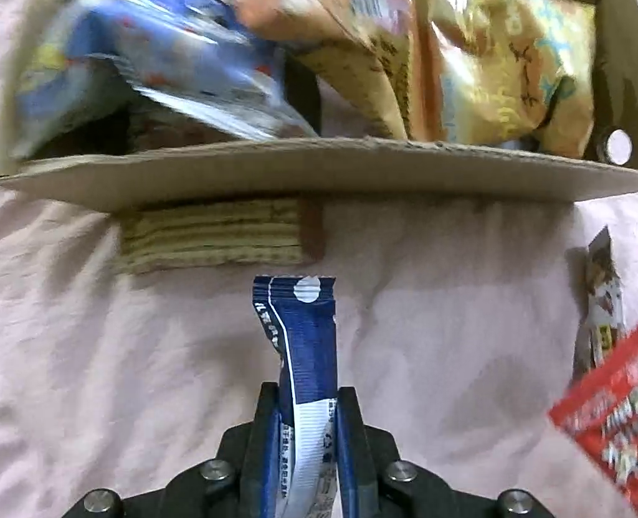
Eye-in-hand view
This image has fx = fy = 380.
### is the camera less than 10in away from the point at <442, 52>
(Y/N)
Y.

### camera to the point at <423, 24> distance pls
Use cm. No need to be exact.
About 13cm.

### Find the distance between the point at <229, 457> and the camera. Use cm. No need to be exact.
About 8cm.

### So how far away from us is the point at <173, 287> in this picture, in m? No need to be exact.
About 0.15m.

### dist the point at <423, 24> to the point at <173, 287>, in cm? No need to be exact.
About 15cm.

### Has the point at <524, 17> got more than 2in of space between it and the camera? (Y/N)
Y.

